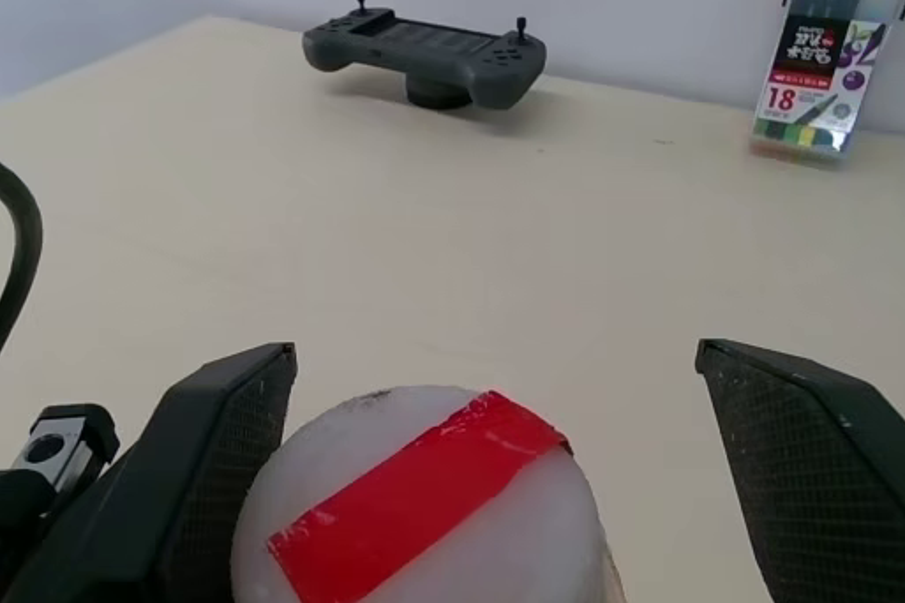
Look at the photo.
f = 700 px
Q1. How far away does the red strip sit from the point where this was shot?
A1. 7.0cm

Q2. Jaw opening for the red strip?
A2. 1.0cm

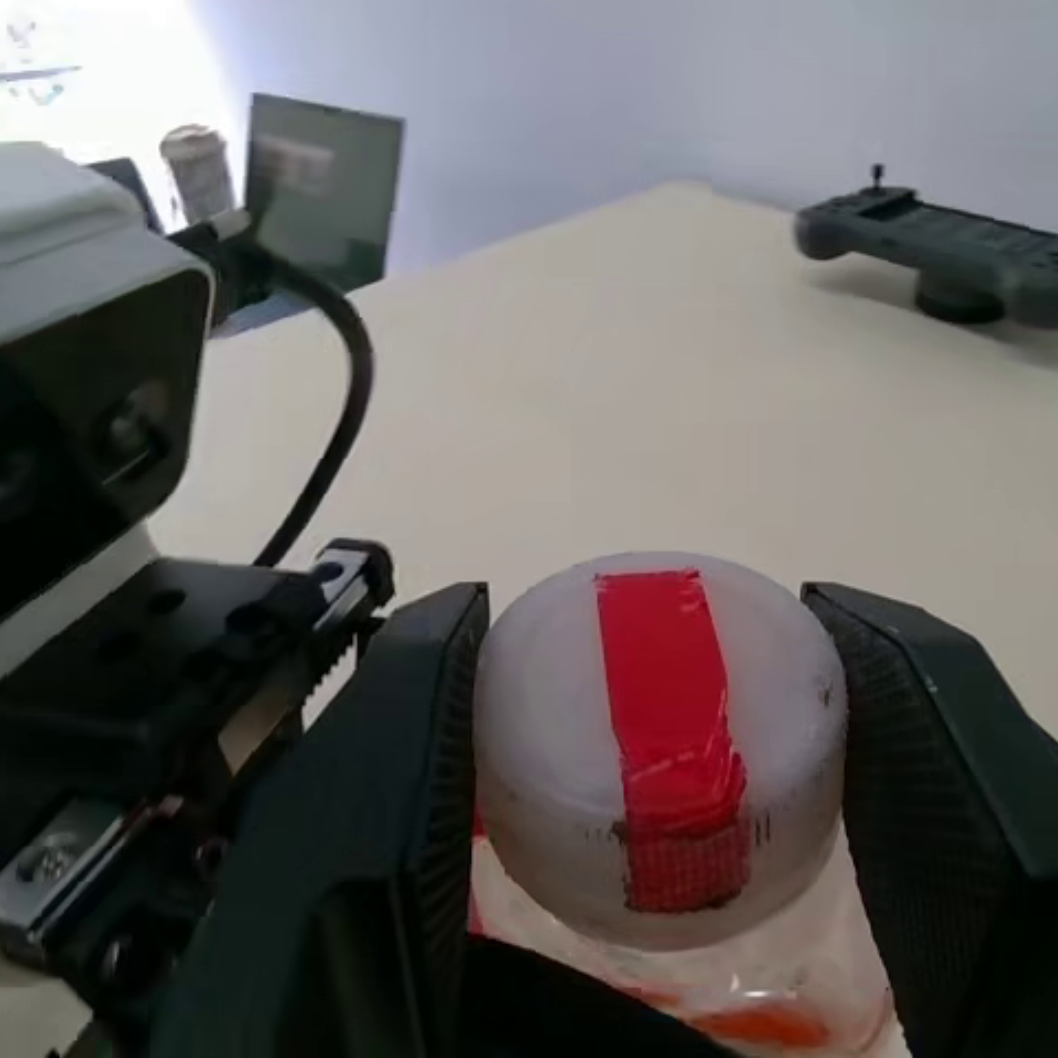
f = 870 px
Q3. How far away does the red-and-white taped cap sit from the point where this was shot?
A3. 7.9cm

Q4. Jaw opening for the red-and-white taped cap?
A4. 3.4cm

